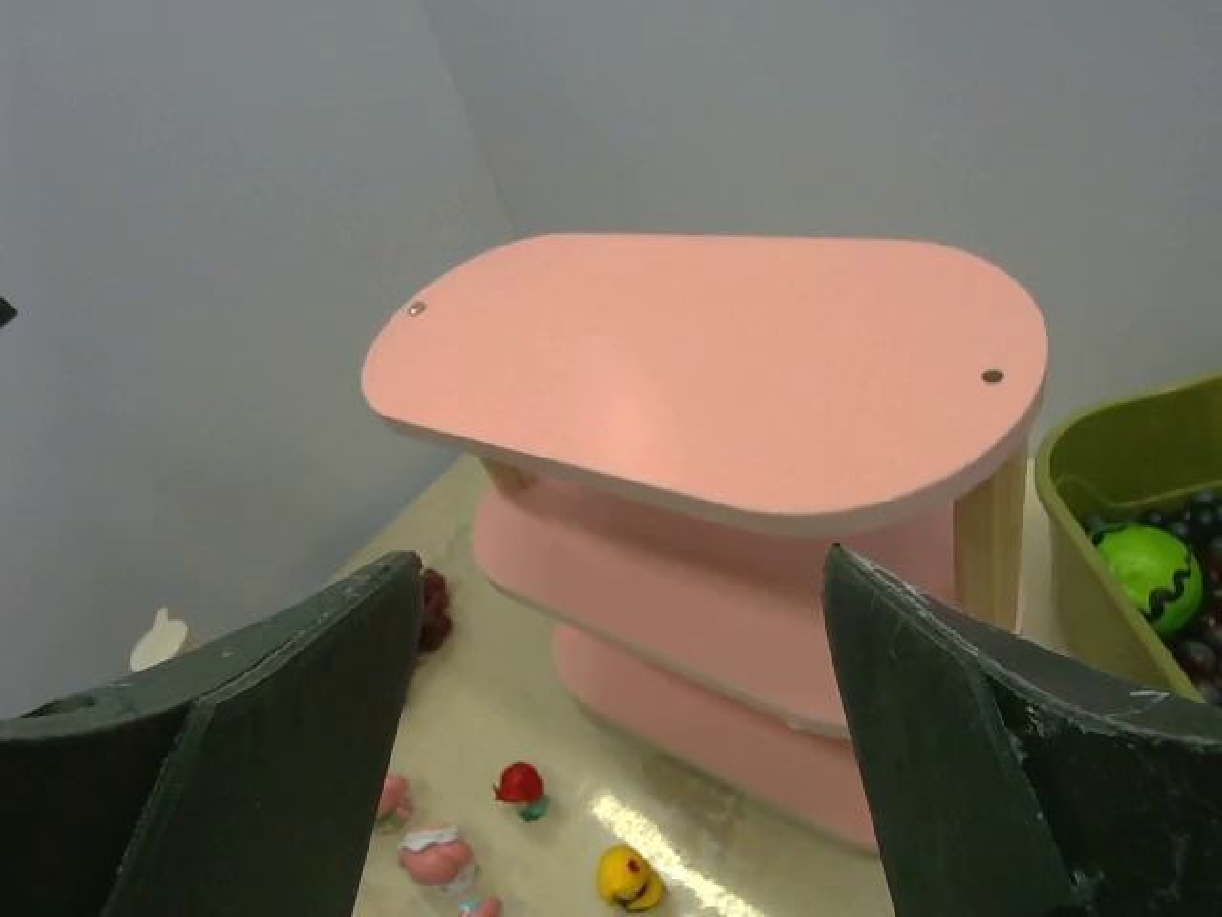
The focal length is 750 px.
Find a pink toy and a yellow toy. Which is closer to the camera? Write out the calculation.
Pink toy: pixel (434, 854), depth ≈ 55.2 cm
Yellow toy: pixel (631, 887), depth ≈ 50.0 cm
Depths: 50.0 < 55.2
Answer: yellow toy
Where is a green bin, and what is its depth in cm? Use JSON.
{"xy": [1131, 457], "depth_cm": 55.2}
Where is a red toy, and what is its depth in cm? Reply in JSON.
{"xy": [520, 788], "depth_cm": 57.9}
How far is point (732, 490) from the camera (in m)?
0.300
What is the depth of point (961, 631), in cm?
9.6
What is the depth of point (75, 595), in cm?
73.7
